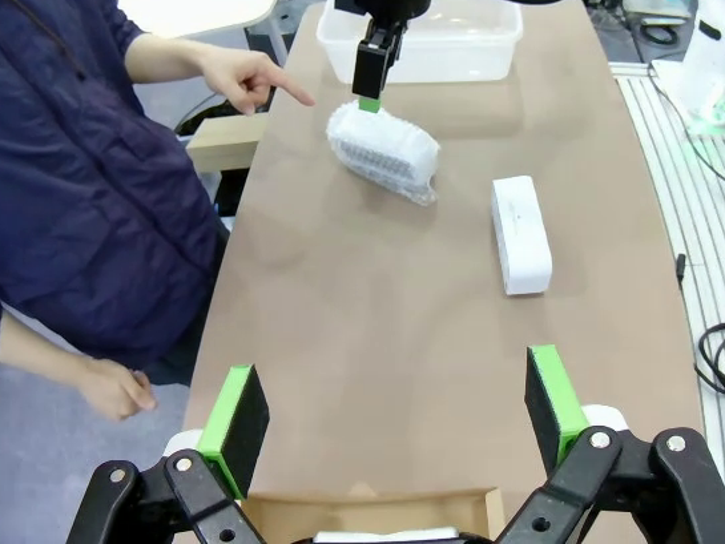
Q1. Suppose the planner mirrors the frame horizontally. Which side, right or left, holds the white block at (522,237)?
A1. left

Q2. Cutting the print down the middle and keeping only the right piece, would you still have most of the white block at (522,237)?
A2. yes

